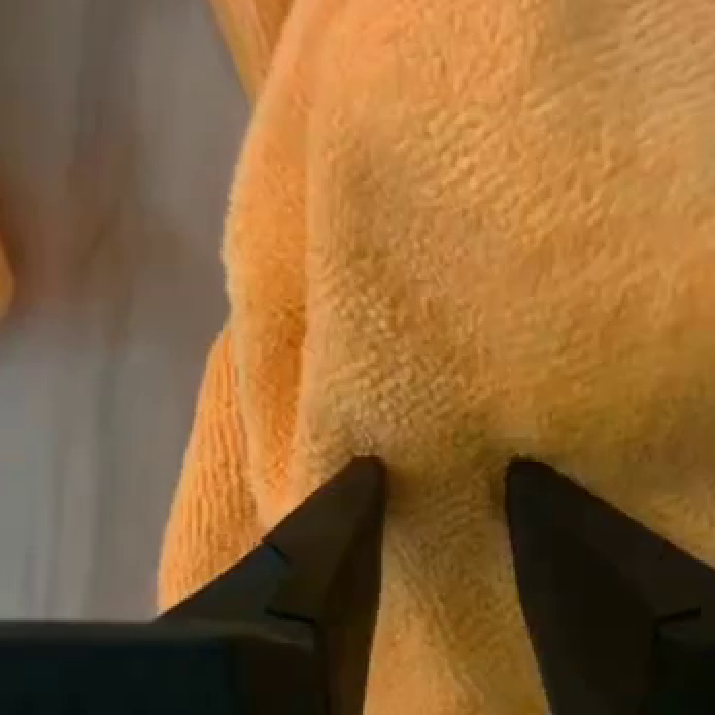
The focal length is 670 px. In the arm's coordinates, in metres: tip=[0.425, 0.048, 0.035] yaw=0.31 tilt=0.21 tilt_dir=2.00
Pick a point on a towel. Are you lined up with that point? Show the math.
Towel: pixel (631, 246)
Where the gripper would land: (453, 492)
Gap right in the image: about 0.025 m
Gap up in the image: about 0.039 m
Image right, in the arm's axes = (cos(yaw), sin(yaw)) = (cos(0.31), sin(0.31)) = (0.952, 0.305)
Image up, in the arm's axes = (-sin(yaw), cos(yaw)) = (-0.305, 0.952)
Move = gap right * image right + gap up * image up = 0.025 * (0.952, 0.305) + 0.039 * (-0.305, 0.952) = (0.012, 0.045) m
New position = tip + move = (0.425, 0.048) + (0.012, 0.045) = (0.437, 0.093) m
Length of the move = sqrt(0.012^2 + 0.045^2) = 0.047 m
Lined up (within 0.02 m)? 0.047 >= 0.02, so no
